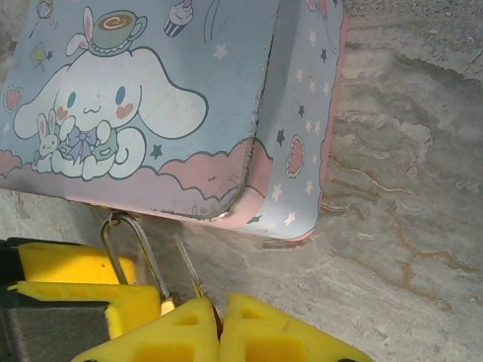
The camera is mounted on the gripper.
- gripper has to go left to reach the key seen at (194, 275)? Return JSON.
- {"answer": true}
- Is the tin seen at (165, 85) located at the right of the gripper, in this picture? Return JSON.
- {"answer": false}
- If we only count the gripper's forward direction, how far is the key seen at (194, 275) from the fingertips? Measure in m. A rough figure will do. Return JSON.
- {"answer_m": 0.09}
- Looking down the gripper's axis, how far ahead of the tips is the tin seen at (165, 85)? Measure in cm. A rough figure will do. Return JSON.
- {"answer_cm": 8}
